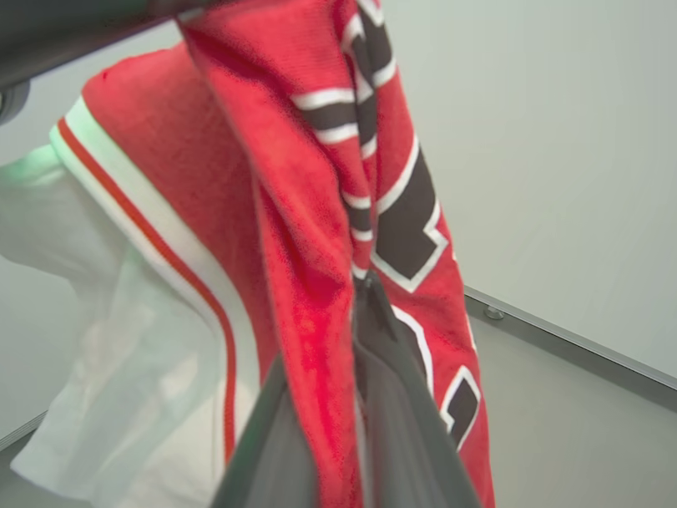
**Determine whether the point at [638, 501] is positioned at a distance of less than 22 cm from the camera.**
No

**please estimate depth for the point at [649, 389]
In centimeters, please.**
62.5 cm.

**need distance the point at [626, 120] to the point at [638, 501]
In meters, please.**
Somewhere around 0.493 m.

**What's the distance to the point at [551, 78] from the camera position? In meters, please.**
Depth: 0.524 m.

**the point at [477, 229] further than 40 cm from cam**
Yes

